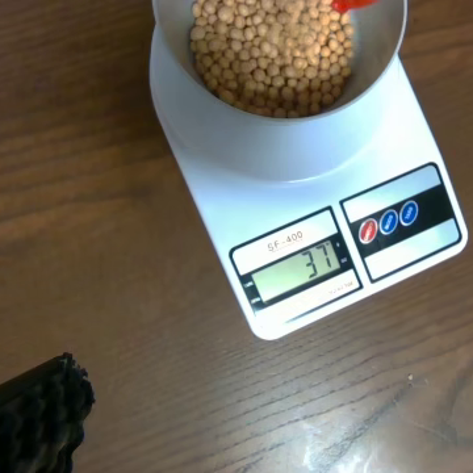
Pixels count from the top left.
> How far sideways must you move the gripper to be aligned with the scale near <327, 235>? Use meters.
Right: 0.02 meters.
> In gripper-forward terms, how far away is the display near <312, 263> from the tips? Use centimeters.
16 centimeters.
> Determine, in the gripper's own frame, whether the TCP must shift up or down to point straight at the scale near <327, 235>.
Down.
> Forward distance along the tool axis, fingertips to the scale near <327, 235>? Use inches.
6 inches.
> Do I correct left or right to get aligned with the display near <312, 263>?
Right.
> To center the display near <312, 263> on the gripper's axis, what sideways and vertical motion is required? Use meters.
Right: 0.01 meters; down: 0.06 meters.
